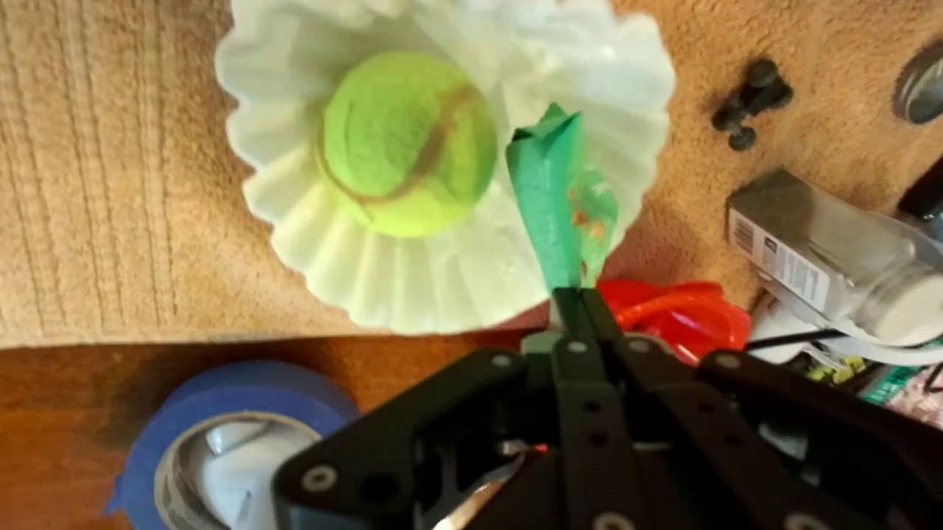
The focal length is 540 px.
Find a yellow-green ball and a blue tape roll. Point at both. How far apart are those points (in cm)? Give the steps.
Yellow-green ball: pixel (408, 148), depth ~ 16.6 cm
Blue tape roll: pixel (244, 398), depth ~ 23.8 cm
Difference across the image ~ 12.4 cm
Depth difference = 23.8 - 16.6 = 7.2 cm
Total distance = sqrt(difference across the image**2 + depth difference**2) = sqrt(12.4**2 + 7.2**2) = 14.3 cm
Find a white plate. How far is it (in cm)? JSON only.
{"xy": [412, 287], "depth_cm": 22.2}
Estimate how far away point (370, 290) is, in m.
0.209
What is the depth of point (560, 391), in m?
0.102
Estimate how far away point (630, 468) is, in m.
0.080
